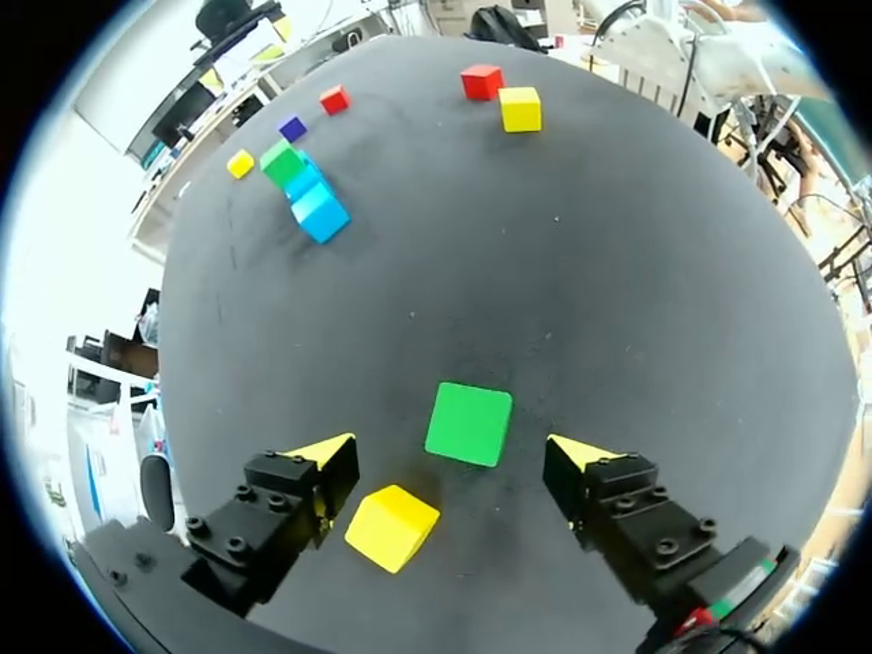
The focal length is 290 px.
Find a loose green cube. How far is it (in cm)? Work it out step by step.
Pixel: (469, 423)
Opposite edges: (431, 415), (508, 432)
Span in pixels = sqrt((508 - 431)^2 + (432 - 415)^2) = 79 px
True span ≈ 3.1 cm
Distance from the camera = focal length * true span / span in pixels = 290 * 3.1 / 79 = 11.4 cm
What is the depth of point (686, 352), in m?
0.114
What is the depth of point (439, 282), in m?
0.162
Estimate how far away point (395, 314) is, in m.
0.163
